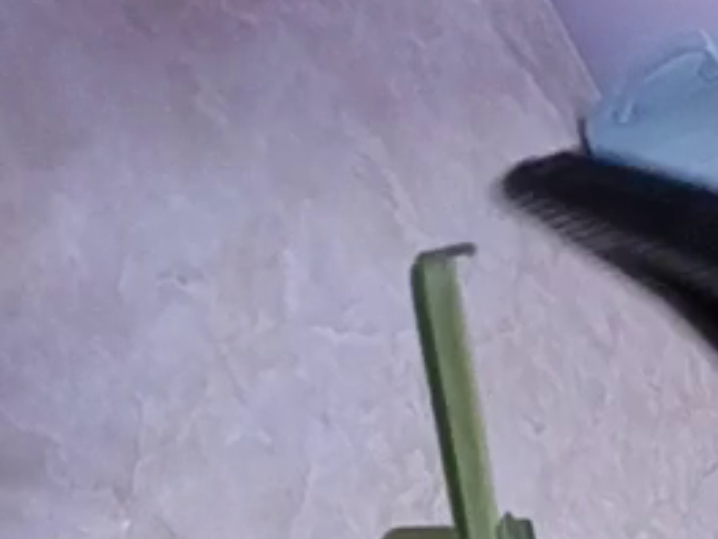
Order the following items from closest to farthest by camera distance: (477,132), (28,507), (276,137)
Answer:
(28,507) → (276,137) → (477,132)

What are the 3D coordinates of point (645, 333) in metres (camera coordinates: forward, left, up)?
(0.523, -0.161, -0.034)

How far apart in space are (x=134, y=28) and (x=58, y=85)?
4.4cm

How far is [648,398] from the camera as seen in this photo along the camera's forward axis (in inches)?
19.20

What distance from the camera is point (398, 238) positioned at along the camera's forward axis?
1.171 ft

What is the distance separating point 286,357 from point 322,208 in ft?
0.21

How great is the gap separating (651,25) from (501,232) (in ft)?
1.09

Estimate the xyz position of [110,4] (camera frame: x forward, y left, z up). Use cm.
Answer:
(28.2, 7.6, 8.2)

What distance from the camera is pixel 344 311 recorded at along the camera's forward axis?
314 mm

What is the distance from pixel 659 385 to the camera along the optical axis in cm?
51.0

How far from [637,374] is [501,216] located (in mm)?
126

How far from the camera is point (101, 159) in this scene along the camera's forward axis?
25.6cm

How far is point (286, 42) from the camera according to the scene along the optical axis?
1.149ft

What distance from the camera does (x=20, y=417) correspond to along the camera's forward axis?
20.5 cm

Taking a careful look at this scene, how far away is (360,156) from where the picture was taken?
35.7 centimetres

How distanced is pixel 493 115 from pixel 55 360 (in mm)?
304

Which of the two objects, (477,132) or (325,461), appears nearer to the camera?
(325,461)

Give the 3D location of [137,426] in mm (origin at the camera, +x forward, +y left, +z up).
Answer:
(229, 55, -37)

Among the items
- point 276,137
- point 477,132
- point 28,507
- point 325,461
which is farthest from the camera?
point 477,132

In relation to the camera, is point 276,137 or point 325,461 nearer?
point 325,461

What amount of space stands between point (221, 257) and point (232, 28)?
0.10 metres

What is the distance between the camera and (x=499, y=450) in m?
0.35
